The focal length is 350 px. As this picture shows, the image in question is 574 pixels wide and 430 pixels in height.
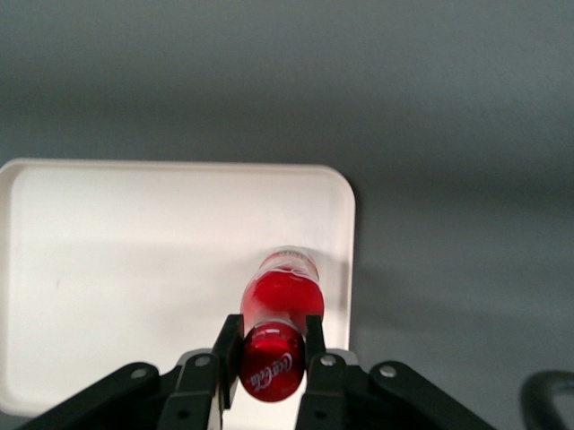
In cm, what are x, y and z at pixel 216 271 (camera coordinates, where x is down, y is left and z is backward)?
(5.6, 7.4, -34.4)

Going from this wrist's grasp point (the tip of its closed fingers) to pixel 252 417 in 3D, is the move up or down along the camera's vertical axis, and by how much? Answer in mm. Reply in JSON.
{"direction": "down", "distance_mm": 147}

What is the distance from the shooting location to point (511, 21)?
1.029 ft

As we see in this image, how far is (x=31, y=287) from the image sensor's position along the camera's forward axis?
36.7 cm

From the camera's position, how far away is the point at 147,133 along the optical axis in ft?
1.16

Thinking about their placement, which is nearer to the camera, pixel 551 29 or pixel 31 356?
pixel 551 29

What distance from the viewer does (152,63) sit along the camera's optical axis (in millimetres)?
352

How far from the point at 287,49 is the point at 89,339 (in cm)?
36.1

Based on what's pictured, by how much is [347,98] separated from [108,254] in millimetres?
289

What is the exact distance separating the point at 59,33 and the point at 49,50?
0.82 inches

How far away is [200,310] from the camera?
13.63 inches

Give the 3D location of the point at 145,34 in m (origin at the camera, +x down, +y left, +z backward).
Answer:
(-0.187, 0.150, -0.352)

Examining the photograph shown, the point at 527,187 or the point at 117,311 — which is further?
the point at 117,311

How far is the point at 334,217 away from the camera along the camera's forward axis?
33.0cm

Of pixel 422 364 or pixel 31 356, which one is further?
pixel 31 356

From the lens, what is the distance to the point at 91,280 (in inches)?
14.15

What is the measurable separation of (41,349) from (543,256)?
0.51 metres

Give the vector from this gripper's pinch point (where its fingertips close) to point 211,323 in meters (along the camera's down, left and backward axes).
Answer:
(0.055, 0.070, -0.190)

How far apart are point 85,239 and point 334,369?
345mm

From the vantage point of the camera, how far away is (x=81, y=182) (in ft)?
1.18

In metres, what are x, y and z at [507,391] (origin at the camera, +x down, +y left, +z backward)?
(0.163, -0.199, -0.316)

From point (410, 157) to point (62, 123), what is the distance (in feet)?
1.18

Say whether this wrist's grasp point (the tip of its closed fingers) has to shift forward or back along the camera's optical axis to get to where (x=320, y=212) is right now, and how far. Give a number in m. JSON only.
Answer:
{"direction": "forward", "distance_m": 0.177}

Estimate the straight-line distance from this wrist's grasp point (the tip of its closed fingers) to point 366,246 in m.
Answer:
0.19

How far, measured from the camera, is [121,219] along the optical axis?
1.165 feet
